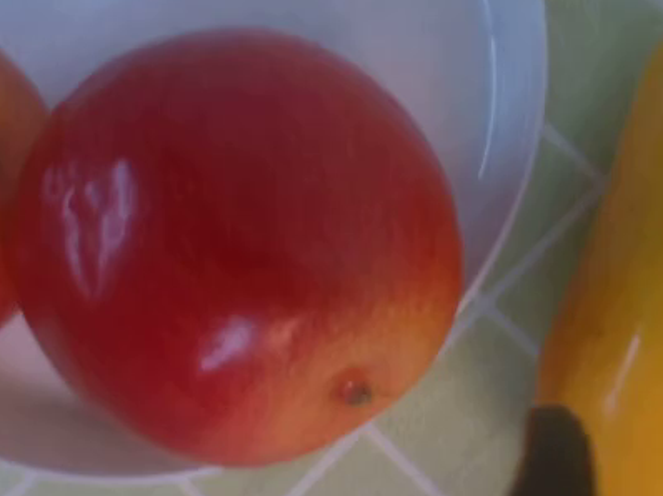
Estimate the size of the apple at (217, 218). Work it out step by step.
Real size ≈ 8.0 cm
Edge pixels: (113, 62), (356, 427)
Size in the image = √((356 − 113)² + (427 − 62)²) = 438 px
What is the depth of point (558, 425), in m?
0.108
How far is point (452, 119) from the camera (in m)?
0.234
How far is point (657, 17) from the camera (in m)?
0.237
